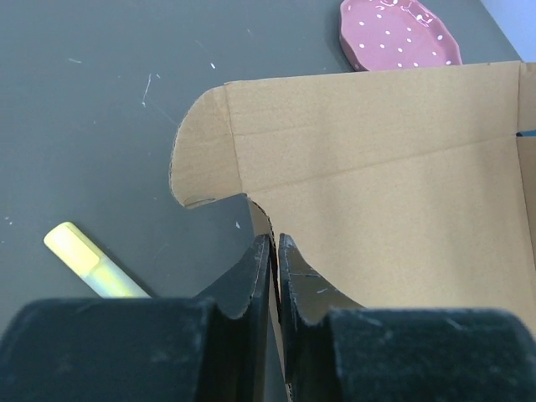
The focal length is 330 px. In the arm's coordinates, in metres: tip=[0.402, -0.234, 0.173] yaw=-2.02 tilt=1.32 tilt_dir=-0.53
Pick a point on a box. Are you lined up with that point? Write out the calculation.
Box: at (397, 175)
Where the gripper would land if lowered vertically: (223, 295)
Error right in the image: about 0.105 m
Error up in the image: about 0.073 m
Image right, in the arm's axes = (cos(yaw), sin(yaw)) = (cos(-2.02), sin(-2.02)) = (-0.434, -0.901)
Image up, in the arm's axes = (-sin(yaw), cos(yaw)) = (0.901, -0.434)
Move = error right * image right + error up * image up = 0.105 * (-0.434, -0.901) + 0.073 * (0.901, -0.434) = (0.020, -0.126) m
New position = tip + move = (0.402, -0.234) + (0.020, -0.126) = (0.422, -0.360) m
Distance to move = sqrt(0.020^2 + (-0.126)^2) = 0.128 m
Lined up (within 0.02 m)? 0.128 >= 0.02, so no
